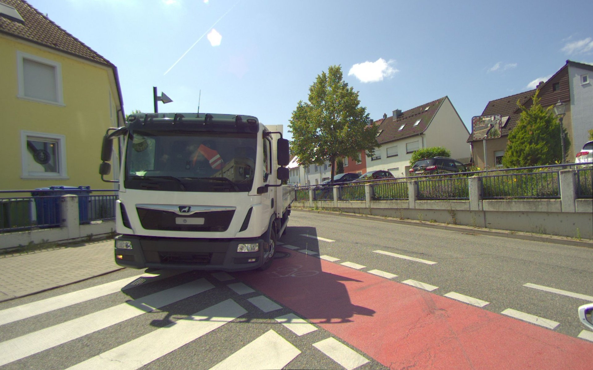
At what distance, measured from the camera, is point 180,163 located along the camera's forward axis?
5.88m

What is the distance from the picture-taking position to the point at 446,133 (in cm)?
3975

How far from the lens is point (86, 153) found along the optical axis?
13.9m

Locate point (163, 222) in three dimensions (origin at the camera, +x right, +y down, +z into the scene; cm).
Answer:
(-206, 52, 462)

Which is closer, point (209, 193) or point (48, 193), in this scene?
point (209, 193)

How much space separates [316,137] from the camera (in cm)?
1963

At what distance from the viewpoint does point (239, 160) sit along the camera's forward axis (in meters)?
5.85

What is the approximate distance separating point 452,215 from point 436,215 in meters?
0.64

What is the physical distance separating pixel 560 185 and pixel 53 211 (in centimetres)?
1440

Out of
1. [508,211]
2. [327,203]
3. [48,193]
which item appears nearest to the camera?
[48,193]

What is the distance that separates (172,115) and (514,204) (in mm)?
10315

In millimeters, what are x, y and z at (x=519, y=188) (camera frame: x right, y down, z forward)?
(7369, 52, 10133)

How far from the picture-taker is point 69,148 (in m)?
13.3

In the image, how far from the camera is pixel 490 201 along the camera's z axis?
10.3 m

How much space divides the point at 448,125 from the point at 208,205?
4205 cm

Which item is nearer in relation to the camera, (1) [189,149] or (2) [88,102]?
(1) [189,149]

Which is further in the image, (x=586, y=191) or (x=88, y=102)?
(x=88, y=102)

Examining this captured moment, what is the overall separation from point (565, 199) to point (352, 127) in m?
12.1

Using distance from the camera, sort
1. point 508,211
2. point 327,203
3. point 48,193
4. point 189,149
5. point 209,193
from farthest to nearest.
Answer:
point 327,203
point 508,211
point 48,193
point 189,149
point 209,193

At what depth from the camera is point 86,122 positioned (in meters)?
14.0

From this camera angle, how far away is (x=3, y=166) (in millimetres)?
11362

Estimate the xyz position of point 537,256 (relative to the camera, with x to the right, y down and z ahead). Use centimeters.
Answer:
(520, 146, 662)

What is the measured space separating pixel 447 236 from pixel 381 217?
464cm
